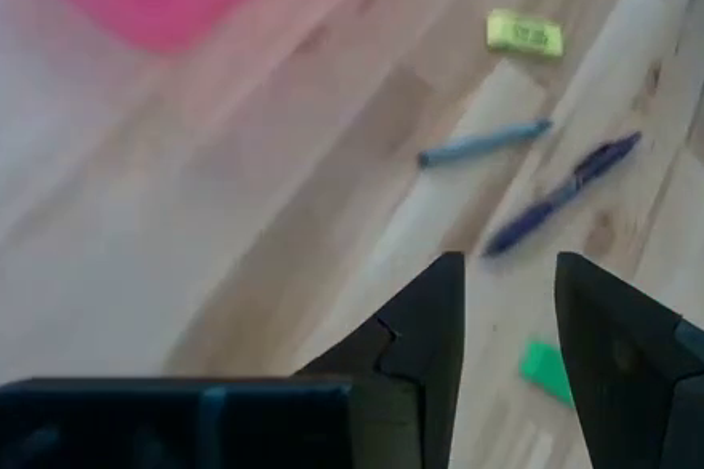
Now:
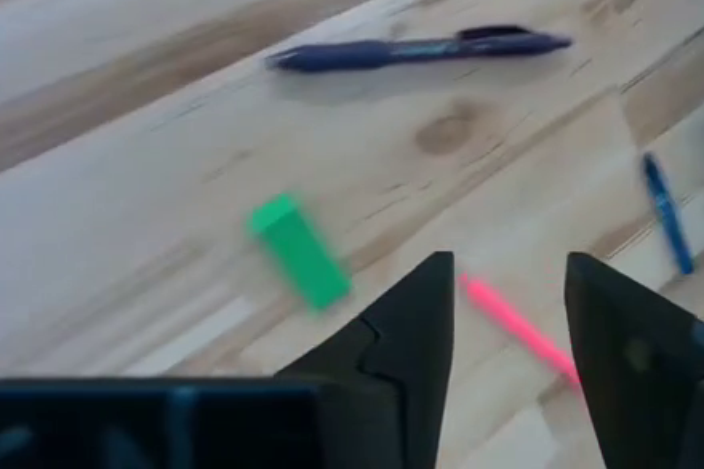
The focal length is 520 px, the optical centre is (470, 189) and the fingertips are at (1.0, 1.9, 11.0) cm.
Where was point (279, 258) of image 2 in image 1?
[552, 390]
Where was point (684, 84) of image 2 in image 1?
out of view
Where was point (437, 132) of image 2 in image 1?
[594, 243]
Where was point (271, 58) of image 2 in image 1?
[482, 253]
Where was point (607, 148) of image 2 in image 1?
[700, 189]
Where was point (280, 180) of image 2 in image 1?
[524, 333]
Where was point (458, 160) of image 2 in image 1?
[617, 255]
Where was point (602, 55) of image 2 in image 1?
[660, 130]
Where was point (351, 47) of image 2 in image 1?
[519, 217]
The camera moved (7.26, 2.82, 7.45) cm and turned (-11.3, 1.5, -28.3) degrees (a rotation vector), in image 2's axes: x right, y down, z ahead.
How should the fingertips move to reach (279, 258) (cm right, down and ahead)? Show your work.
Match in image 1: (552, 390)
Lens distortion: small
With the camera's turn undone = (552, 390) rotated by (11.3, -1.5, 28.3) degrees = (459, 293)
Parallax in x = 459 − 279 = 180 px
Pixels from centre = 459 − 470 = -11 px
Depth = (focal length × move right − pixels from centre × move ahead) ÷ parallax = (520 × 7.26 − (-11) × 7.45) ÷ 180 = (3775.2 − (-81.95)) ÷ 180 = 3857.15 ÷ 180 = 21.4 cm
Right of the camera = (x − centre x) × depth ÷ focal length = (279 − 470) × 21.4 ÷ 520 = -7.9 cm
Down from the camera = (y − centre y) × depth ÷ focal length = (258 − 189) × 21.4 ÷ 520 = 2.8 cm
From the fingertips = (right, down, depth) − fingertips = (-7.9, 2.8, 21.4) − (1.0, 1.9, 11.0) = (-8.9, 0.9, 10.4) cm
Between the fingers? no
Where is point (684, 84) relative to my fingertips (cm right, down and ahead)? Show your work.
Match in image 1: out of view, so can't triangulate
Depth ≈ 31.0 cm
Right of the camera = (x − centre x) × depth ÷ focal length = (684 − 470) × 31.0 ÷ 520 = 12.8 cm
Down from the camera = (y − centre y) × depth ÷ focal length = (84 − 189) × 31.0 ÷ 520 = -6.3 cm
From the fingertips = (right, down, depth) − fingertips = (12.8, -6.3, 31.0) − (1.0, 1.9, 11.0) = (11.8, -8.2, 20.0) cm
Between the fingers? no
